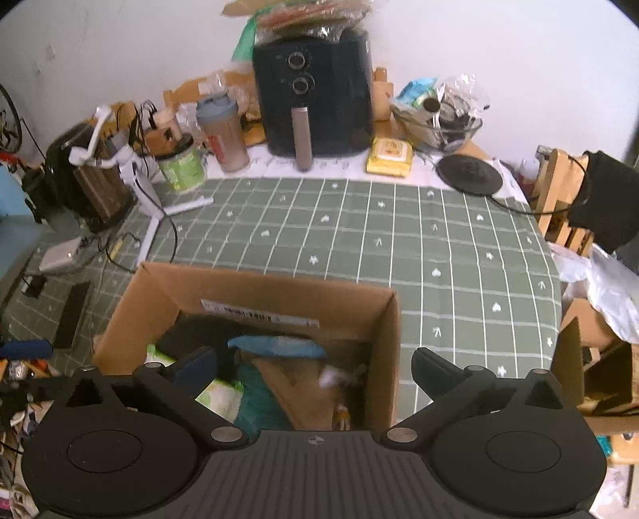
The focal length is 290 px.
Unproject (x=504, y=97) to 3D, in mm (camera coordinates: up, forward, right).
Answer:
(550, 653, 577)

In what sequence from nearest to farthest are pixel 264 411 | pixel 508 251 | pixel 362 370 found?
pixel 264 411 → pixel 362 370 → pixel 508 251

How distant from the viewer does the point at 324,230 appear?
0.509 meters

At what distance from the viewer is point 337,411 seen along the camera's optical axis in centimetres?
23.7

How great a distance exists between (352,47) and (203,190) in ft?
1.471

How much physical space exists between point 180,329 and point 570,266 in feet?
2.152

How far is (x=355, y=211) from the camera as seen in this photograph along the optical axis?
0.531m

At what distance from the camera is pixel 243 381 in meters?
0.266

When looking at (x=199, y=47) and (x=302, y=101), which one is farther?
(x=199, y=47)

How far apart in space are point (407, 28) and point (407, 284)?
28.88 inches

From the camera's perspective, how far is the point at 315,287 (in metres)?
0.249

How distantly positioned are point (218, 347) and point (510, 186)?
64.7 cm

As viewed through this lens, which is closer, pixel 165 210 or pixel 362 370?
pixel 362 370

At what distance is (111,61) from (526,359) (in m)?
1.631

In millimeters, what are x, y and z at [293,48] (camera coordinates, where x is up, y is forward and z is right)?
(425, 435, -40)

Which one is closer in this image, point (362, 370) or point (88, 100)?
point (362, 370)

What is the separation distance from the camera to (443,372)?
0.321 feet

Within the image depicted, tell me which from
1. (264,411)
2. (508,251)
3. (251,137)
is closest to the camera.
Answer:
(264,411)

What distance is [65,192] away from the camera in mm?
468

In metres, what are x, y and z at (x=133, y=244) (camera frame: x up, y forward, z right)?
(0.072, 0.560, -0.390)

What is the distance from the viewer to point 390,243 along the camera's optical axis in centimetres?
47.7

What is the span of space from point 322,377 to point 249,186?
48.1 centimetres

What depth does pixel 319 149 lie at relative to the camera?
0.622 m
